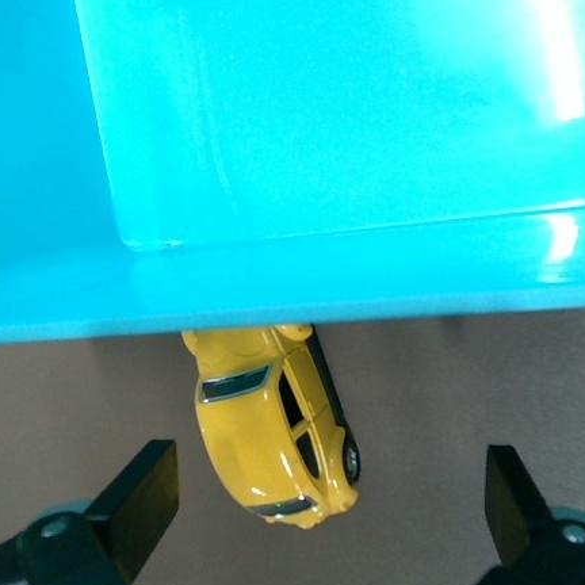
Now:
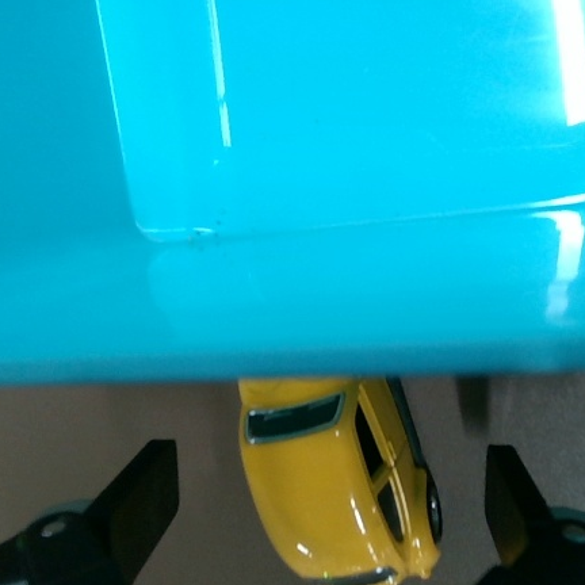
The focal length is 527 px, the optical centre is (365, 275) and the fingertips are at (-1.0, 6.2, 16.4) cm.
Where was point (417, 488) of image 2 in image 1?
[334, 439]
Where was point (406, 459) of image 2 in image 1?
[326, 418]
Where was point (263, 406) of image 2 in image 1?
[213, 376]
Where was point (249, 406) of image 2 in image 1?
[204, 376]
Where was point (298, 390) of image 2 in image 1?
[239, 363]
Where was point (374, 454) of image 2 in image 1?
[295, 410]
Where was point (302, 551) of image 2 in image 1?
[242, 486]
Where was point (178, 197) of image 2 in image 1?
[153, 216]
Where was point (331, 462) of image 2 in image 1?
[261, 416]
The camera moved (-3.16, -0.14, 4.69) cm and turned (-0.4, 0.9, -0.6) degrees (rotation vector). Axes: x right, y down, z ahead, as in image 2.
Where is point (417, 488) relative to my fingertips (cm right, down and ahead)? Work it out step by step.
In image 1: (334, 439)
Lens distortion: small
With the camera's turn undone = (334, 439) rotated by (0.4, -0.9, 0.6) degrees = (324, 435)
Shift in x = 324 - 417 = -93 px
Pixels from centre = 324 - 365 = -41 px
Depth = (focal length × move right - pixels from centre × move ahead) / shift = (527 × (-3.16) - (-41) × 4.69) / (-93) = (-1665.32 - (-192.29)) / (-93) = -1473.03 / (-93) = 15.8 cm
Right of the camera = (x - centre x) × depth / focal length = (417 - 365) × 15.8 / 527 = 1.6 cm
Down from the camera = (y - centre y) × depth / focal length = (488 - 275) × 15.8 / 527 = 6.4 cm
Offset = (right, down, depth) - fingertips = (1.6, 6.4, 15.8) - (-1.0, 6.2, 16.4) = (2.6, 0.2, -0.6) cm
If I closed now, would that point be between the fingertips? maybe
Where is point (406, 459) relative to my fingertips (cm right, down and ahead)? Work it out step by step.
In image 1: (326, 418)
Lens distortion: small
With the camera's turn undone = (326, 418) rotated by (0.4, -0.9, 0.6) degrees = (316, 414)
Shift in x = 316 - 406 = -90 px
Pixels from centre = 316 - 365 = -49 px
Depth = (focal length × move right - pixels from centre × move ahead) / shift = (527 × (-3.16) - (-49) × 4.69) / (-90) = (-1665.32 - (-229.81)) / (-90) = -1435.51 / (-90) = 16.0 cm
Right of the camera = (x - centre x) × depth / focal length = (406 - 365) × 16.0 / 527 = 1.2 cm
Down from the camera = (y - centre y) × depth / focal length = (459 - 275) × 16.0 / 527 = 5.6 cm
Offset = (right, down, depth) - fingertips = (1.2, 5.6, 16.0) - (-1.0, 6.2, 16.4) = (2.2, -0.6, -0.4) cm
If I closed now, would that point be between the fingertips? maybe
